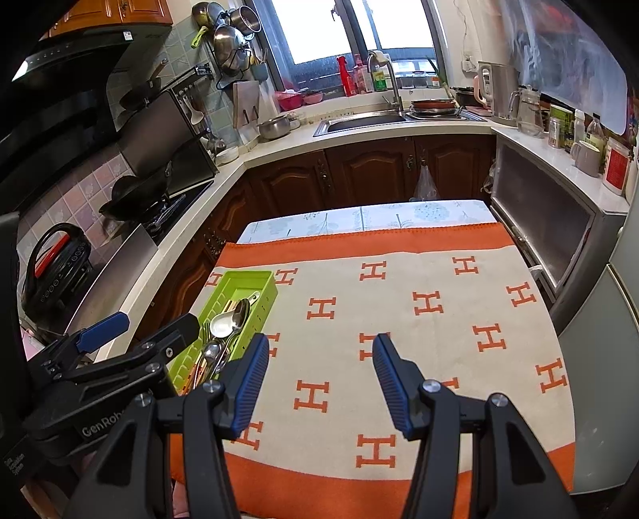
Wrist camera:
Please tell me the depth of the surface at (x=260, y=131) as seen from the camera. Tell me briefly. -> The distance between the lens and the surface at (x=260, y=131) is 1.086 m.
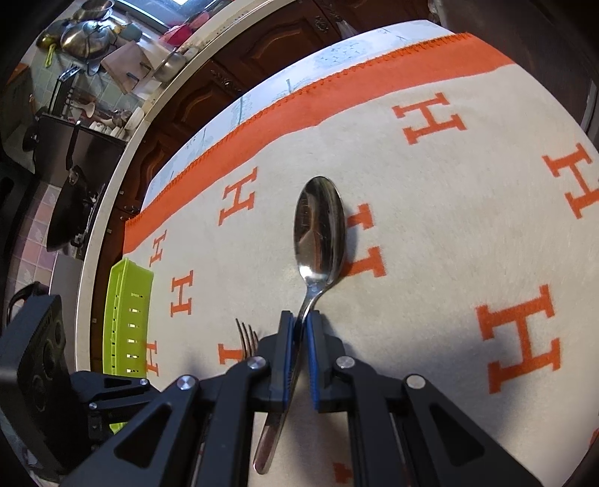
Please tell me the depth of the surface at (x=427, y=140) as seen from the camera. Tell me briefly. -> The distance between the lens and the surface at (x=427, y=140) is 0.117 m.
